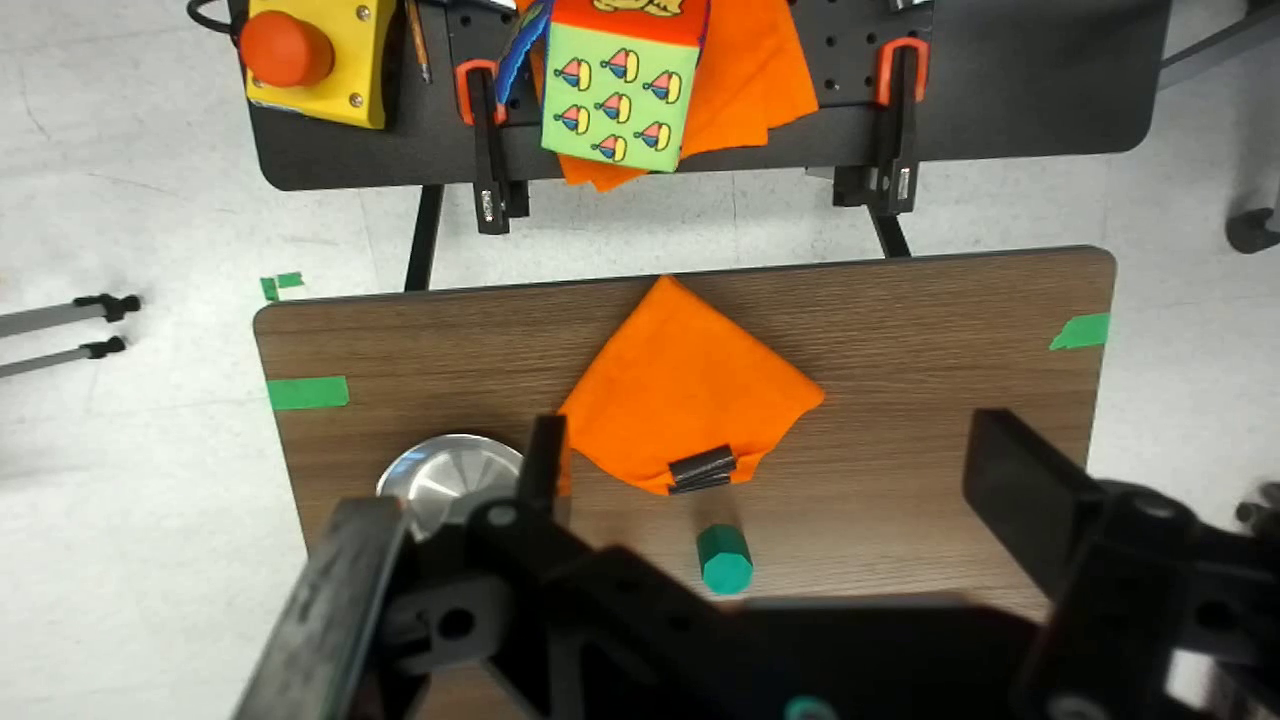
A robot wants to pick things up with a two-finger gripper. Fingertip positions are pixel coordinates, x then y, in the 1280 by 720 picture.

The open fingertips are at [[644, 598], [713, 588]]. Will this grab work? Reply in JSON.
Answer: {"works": false, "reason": "misses"}

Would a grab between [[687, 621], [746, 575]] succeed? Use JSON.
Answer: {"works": false, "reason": "slips"}

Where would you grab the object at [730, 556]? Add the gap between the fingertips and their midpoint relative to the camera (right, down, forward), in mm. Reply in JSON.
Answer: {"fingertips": [[686, 557], [759, 545]], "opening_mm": 60, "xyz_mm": [66, 154, 596]}

